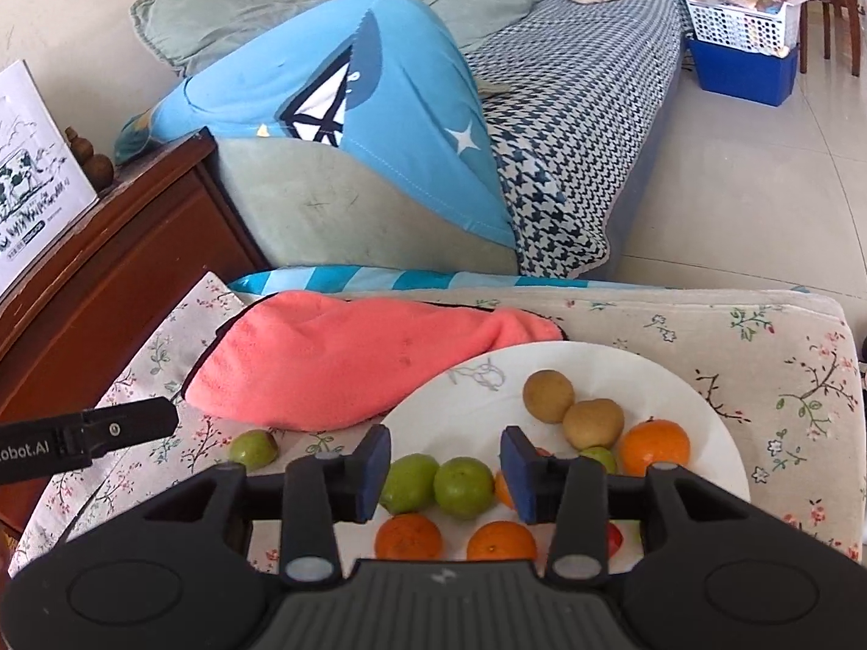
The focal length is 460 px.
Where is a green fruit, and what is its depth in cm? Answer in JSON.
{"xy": [464, 482], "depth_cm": 20.0}
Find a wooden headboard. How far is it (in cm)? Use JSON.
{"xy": [57, 341], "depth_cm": 31.9}
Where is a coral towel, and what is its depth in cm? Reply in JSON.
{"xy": [308, 360], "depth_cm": 30.8}
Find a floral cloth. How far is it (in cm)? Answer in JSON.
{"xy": [769, 357], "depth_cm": 21.9}
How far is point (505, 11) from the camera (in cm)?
95.6
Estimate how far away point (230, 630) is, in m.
0.041
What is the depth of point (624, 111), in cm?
65.0
